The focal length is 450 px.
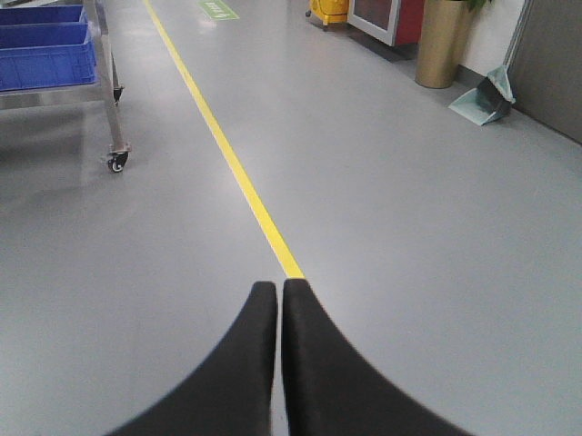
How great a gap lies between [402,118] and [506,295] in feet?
4.180

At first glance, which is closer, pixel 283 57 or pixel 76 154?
pixel 76 154

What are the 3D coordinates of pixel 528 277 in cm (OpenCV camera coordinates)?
(82.5, 26.4, 149.5)

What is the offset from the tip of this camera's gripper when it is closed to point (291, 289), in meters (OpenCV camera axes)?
(0.003, -0.008, -0.012)

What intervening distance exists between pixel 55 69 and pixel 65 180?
453mm

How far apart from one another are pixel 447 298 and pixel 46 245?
4.425 feet

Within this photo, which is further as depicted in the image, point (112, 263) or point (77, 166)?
point (77, 166)

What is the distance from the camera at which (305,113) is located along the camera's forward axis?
2.479m

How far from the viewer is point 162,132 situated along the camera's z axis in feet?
7.400

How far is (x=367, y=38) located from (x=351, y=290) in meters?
2.774

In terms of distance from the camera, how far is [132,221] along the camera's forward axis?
1.682 meters

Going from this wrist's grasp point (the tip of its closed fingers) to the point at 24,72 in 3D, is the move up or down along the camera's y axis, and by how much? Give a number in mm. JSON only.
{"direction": "up", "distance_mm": 502}

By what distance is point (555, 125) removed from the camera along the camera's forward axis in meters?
2.341

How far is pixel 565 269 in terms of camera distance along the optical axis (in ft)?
5.032

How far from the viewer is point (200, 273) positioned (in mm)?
1467

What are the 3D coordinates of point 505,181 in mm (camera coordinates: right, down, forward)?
(985, -74, 1971)

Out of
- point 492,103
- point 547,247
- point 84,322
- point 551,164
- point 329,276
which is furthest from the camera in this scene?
point 492,103

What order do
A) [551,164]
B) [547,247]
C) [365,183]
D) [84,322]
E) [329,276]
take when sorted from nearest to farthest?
1. [84,322]
2. [329,276]
3. [547,247]
4. [365,183]
5. [551,164]

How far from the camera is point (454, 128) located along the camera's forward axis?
238.1cm

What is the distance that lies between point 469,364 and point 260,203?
3.031 ft

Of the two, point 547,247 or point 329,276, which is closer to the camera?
point 329,276

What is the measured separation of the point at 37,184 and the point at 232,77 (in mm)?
1433

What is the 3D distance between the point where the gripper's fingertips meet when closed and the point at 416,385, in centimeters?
119.1

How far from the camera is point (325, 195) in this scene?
184.7cm

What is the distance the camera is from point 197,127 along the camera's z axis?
7.584 feet

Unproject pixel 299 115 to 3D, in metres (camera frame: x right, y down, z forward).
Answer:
(0.109, -0.452, 2.455)

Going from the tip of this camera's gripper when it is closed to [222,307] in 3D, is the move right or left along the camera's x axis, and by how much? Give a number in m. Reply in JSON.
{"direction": "left", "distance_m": 0.173}
